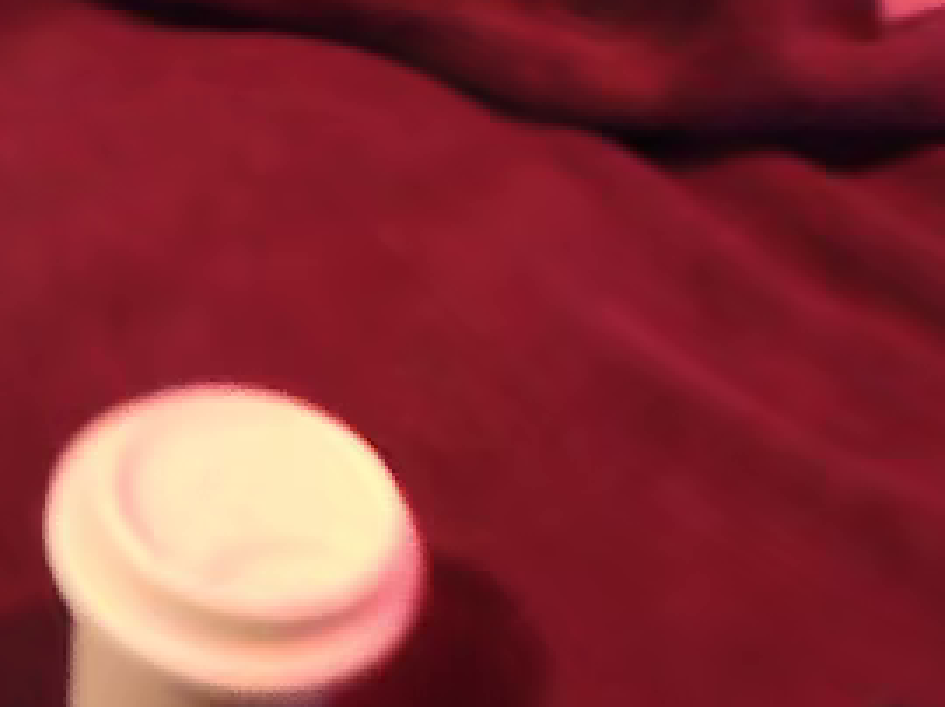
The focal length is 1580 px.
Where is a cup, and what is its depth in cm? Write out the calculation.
Pixel: (232, 551)
Edge pixels: (76, 621), (420, 582)
Apparent size = √((420 - 76)² + (621 - 582)²) = 346 px
Physical size ≈ 3.3 cm
Distance from the camera = focal length · physical size / apparent size = 1580 · 3.3 / 346 = 15.1 cm
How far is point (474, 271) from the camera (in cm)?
24.9
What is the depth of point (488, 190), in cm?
26.6
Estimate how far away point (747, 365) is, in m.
0.249
